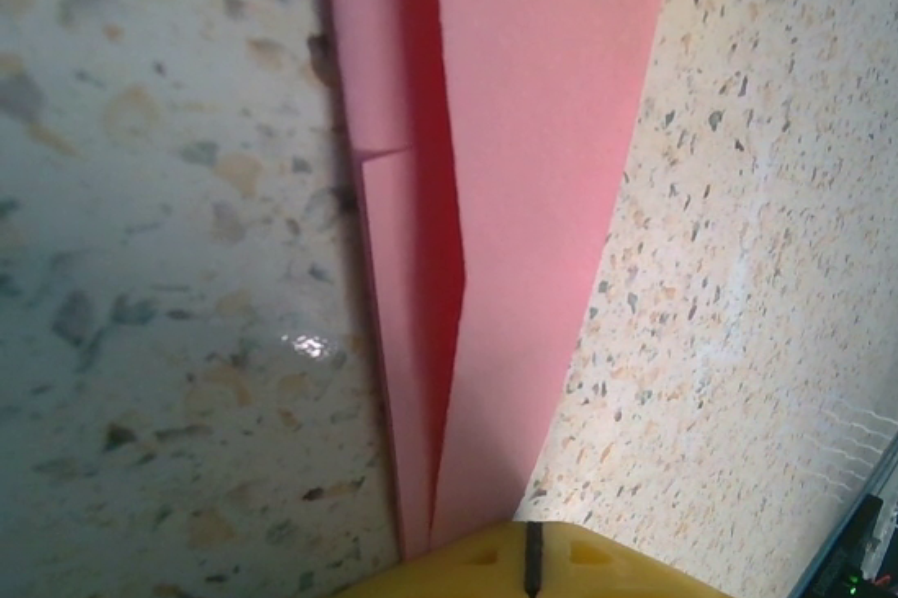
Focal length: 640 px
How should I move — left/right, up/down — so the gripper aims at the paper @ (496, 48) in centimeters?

0.4 cm to the left; 6.9 cm up

